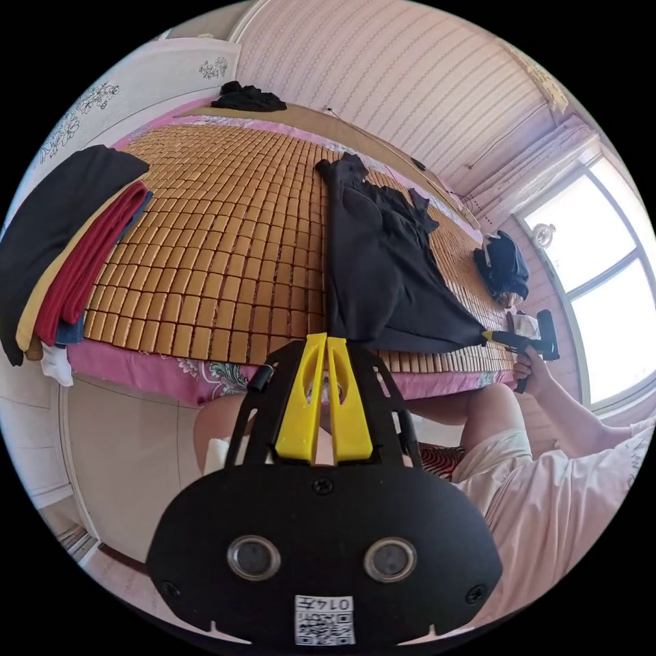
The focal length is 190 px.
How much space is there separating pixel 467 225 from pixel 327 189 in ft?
4.297

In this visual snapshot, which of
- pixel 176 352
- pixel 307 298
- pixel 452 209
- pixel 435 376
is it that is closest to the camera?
pixel 176 352

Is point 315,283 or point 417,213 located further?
point 417,213

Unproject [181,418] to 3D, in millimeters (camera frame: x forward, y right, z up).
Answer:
(612, -614, -346)

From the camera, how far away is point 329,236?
35.0cm

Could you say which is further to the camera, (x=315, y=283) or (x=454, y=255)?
(x=454, y=255)

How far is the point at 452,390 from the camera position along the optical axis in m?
0.451

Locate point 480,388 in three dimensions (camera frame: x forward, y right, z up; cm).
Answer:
(56.4, 55.5, -19.7)

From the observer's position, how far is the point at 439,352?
380 mm

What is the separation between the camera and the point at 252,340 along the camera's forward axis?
0.814ft

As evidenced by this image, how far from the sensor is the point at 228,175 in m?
0.330

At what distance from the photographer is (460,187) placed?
1.573 m

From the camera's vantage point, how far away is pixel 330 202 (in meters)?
0.397

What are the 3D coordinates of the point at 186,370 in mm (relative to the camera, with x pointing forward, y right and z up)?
(212, -190, -47)

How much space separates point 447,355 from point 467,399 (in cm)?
32.9

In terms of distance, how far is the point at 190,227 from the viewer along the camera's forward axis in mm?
254

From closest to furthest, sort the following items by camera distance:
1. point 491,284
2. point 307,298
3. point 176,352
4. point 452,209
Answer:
point 176,352
point 307,298
point 491,284
point 452,209

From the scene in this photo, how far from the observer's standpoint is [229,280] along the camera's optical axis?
0.260m

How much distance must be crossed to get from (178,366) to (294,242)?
0.284m

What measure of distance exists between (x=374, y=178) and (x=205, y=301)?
0.819m

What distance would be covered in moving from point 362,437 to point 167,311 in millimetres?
283

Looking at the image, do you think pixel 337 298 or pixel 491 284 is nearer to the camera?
pixel 337 298

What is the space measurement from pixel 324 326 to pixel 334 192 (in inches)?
14.30
